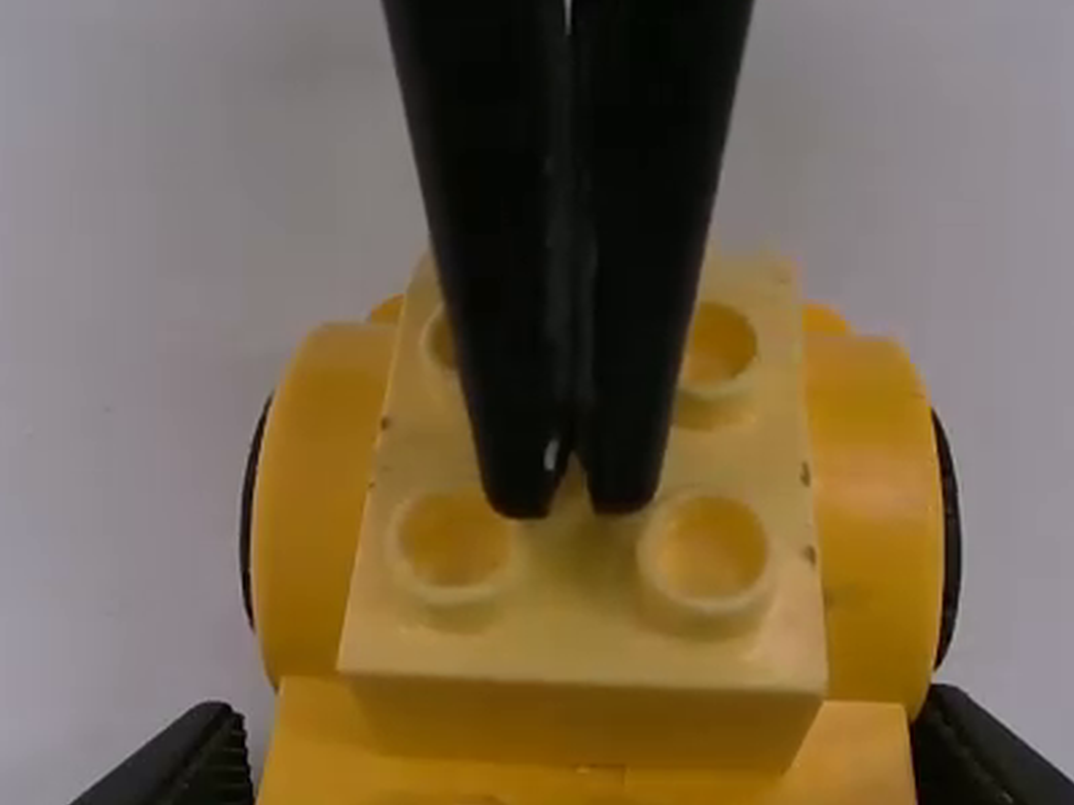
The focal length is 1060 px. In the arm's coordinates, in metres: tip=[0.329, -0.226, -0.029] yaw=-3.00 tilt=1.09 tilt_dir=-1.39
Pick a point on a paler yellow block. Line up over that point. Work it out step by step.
Paler yellow block: at (585, 620)
Spot straight below the gripper: (572, 754)
Offset right in the picture ≈ 0.004 m
Offset up in the picture ≈ -0.001 m
Picture right, in the arm's axes = (cos(yaw), sin(yaw)) = (cos(-3.00), sin(-3.00)) = (-0.990, -0.141)
Picture up, in the arm's axes = (-sin(yaw), cos(yaw)) = (0.141, -0.990)
Move = offset right × picture right + offset up × picture up = 0.004 × (-0.990, -0.141) + (-0.001) × (0.141, -0.990) = (-0.004, 0.000) m
Target = tip + move = (0.329, -0.226) + (-0.004, 0.000) = (0.325, -0.226) m
Length of the move = √((-0.004)² + 0.000²) = 0.004 m
Lined up before moving (within 0.02 m)? 0.004 < 0.02, so yes
